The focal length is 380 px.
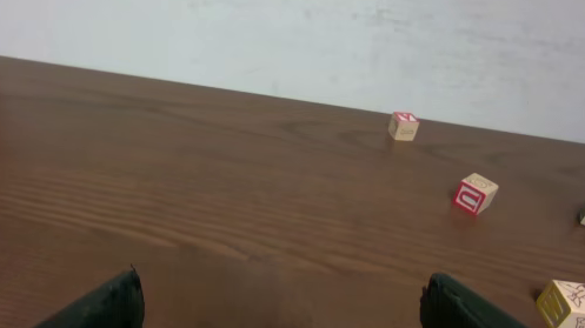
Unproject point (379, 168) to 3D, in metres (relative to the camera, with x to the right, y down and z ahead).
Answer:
(0.106, 0.006, 0.472)

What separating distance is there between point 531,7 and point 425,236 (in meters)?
0.372

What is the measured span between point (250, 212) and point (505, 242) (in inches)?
10.10

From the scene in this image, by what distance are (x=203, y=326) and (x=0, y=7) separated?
0.626 m

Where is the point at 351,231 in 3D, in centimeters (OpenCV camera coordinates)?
(5.6, 6.5, 37.1)

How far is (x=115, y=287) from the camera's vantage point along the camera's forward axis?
0.269ft

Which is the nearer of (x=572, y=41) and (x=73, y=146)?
(x=73, y=146)

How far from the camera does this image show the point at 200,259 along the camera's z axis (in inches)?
12.52

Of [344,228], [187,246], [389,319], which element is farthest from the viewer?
[344,228]

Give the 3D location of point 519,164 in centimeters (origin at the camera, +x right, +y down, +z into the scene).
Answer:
(31.2, 0.0, 53.0)

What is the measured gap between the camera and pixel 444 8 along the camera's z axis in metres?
0.529

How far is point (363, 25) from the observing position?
0.549 metres

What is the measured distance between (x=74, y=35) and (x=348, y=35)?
433mm

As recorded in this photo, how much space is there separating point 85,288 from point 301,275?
0.544 feet

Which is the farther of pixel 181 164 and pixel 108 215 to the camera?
pixel 181 164

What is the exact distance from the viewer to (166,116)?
0.518m

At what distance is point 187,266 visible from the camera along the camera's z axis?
31.0cm

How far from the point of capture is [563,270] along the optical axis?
0.361m

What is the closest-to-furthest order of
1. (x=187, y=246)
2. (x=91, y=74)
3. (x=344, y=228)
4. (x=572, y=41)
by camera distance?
(x=187, y=246) < (x=344, y=228) < (x=572, y=41) < (x=91, y=74)

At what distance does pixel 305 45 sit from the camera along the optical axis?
57.1 cm

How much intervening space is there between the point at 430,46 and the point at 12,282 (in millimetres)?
558

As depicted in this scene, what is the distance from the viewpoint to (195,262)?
0.314 m

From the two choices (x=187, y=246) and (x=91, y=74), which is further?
(x=91, y=74)
